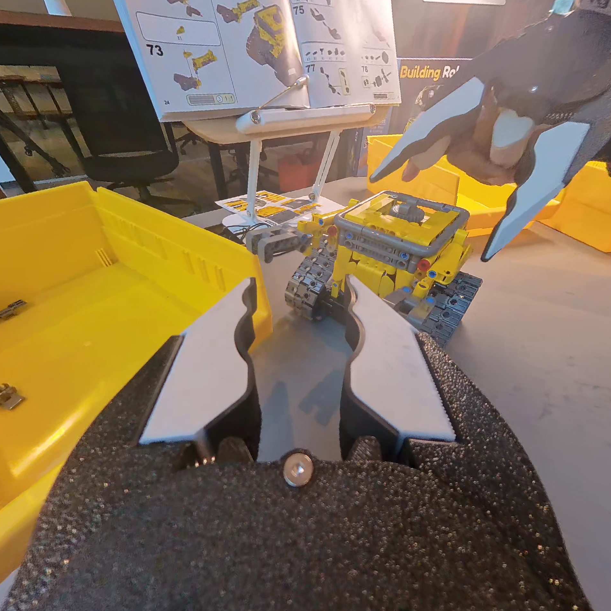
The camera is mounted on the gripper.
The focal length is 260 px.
Prompt: So which is further, the spot at 595,182 or the spot at 203,27?
Response: the spot at 595,182

Prompt: So which is further, the spot at 352,87 or the spot at 123,221?
Response: the spot at 352,87

Prompt: So which is further, the spot at 158,316 or the spot at 313,237?
Response: the spot at 158,316

Prompt: Would you say the spot at 137,340 lies more than 7 inches from where the camera is? Return a boolean.
Response: true

